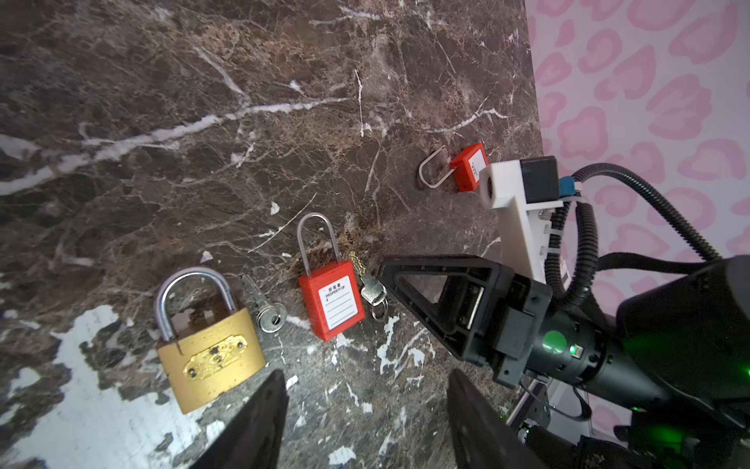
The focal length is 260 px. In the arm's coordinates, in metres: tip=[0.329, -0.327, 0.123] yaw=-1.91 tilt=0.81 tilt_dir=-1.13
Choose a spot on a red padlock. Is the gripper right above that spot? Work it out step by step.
Red padlock: pixel (329, 284)
Going straight down, the gripper lands at: (265, 321)
Offset right in the image ≈ 0.039 m
Offset up in the image ≈ 0.023 m
Image right, in the arm's axes = (cos(yaw), sin(yaw)) = (cos(-1.91), sin(-1.91)) = (-0.333, -0.943)
Image up, in the arm's axes = (-sin(yaw), cos(yaw)) = (0.943, -0.333)
Move = offset right × image right + offset up × image up = 0.039 × (-0.333, -0.943) + 0.023 × (0.943, -0.333) = (0.009, -0.044) m
New position = tip + move = (0.329, -0.327) + (0.009, -0.044) = (0.338, -0.371) m
Length of the move = √(0.009² + (-0.044)²) = 0.045 m
Lined up (within 0.02 m)? 0.045 ≥ 0.02, so no
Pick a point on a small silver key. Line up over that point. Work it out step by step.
Small silver key: pixel (272, 311)
Going straight down, the gripper lands at: (265, 321)
Offset right in the image ≈ 0.004 m
Offset up in the image ≈ 0.006 m
Image right, in the arm's axes = (cos(yaw), sin(yaw)) = (cos(-1.91), sin(-1.91)) = (-0.333, -0.943)
Image up, in the arm's axes = (-sin(yaw), cos(yaw)) = (0.943, -0.333)
Move = offset right × image right + offset up × image up = 0.004 × (-0.333, -0.943) + 0.006 × (0.943, -0.333) = (0.004, -0.006) m
New position = tip + move = (0.329, -0.327) + (0.004, -0.006) = (0.333, -0.333) m
Length of the move = √(0.004² + (-0.006)²) = 0.007 m
Lined up before moving (within 0.02 m)? 0.007 < 0.02, so yes
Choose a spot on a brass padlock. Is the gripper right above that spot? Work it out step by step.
Brass padlock: pixel (209, 360)
Going straight down, the gripper lands at: (265, 321)
Offset right in the image ≈ -0.035 m
Offset up in the image ≈ -0.012 m
Image right, in the arm's axes = (cos(yaw), sin(yaw)) = (cos(-1.91), sin(-1.91)) = (-0.333, -0.943)
Image up, in the arm's axes = (-sin(yaw), cos(yaw)) = (0.943, -0.333)
Move = offset right × image right + offset up × image up = -0.035 × (-0.333, -0.943) + (-0.012) × (0.943, -0.333) = (0.000, 0.037) m
New position = tip + move = (0.329, -0.327) + (0.000, 0.037) = (0.329, -0.290) m
Length of the move = √(0.000² + 0.037²) = 0.037 m
Lined up (within 0.02 m)? 0.037 ≥ 0.02, so no
